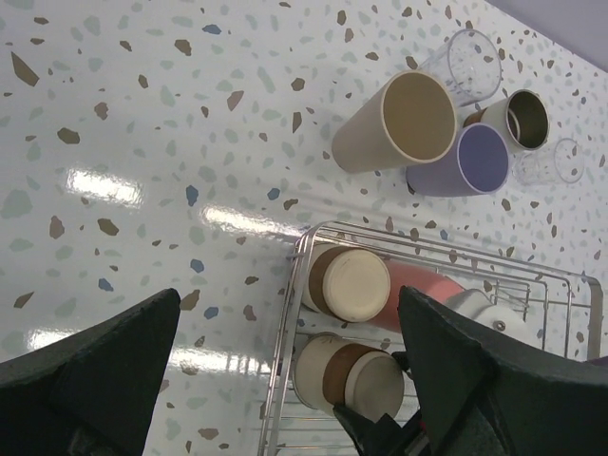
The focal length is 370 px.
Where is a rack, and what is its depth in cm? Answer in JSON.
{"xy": [558, 301], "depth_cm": 58.5}
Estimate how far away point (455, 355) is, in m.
0.09
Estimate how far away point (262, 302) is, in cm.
40.8
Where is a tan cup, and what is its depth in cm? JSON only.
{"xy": [336, 370], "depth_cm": 32.0}
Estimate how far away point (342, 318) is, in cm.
32.4
